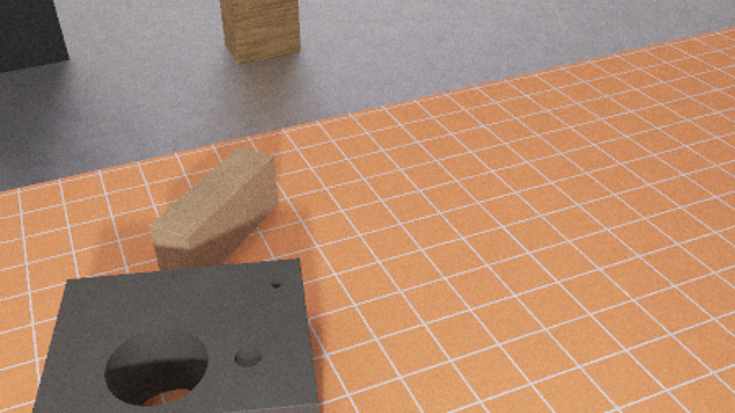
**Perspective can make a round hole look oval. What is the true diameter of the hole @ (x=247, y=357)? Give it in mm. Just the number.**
14

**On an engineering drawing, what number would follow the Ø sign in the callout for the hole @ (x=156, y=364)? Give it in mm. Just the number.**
54

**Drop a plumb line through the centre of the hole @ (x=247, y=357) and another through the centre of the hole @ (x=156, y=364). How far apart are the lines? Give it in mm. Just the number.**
48

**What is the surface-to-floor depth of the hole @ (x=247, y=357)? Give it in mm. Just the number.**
4

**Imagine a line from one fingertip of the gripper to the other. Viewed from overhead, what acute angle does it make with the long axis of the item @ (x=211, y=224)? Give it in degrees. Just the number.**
62

